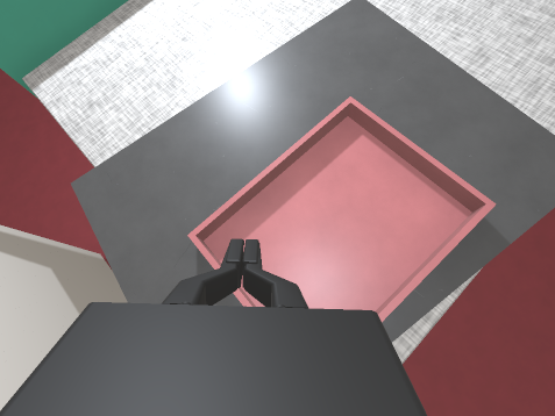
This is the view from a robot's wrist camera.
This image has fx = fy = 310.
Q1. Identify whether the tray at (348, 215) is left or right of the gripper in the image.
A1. Right for the tray at (348, 215).

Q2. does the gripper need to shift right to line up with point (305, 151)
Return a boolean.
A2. True

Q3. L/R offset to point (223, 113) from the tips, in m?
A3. 0.06 metres to the left, roughly.

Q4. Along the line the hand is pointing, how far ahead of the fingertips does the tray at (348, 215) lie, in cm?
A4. Still 23 centimetres.

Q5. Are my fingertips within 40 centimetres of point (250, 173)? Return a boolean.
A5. True

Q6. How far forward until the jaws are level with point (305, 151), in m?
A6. It's 0.29 metres.

